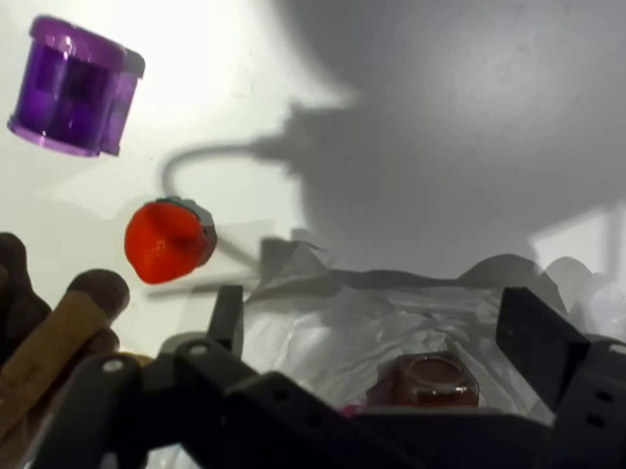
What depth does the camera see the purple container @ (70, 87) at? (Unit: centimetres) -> 22.8 cm
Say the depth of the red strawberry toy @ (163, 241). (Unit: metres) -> 0.256 m
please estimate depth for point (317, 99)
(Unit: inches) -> 11.1 in
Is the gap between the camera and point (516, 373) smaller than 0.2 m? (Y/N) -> N
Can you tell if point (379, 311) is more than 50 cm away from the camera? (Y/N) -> N
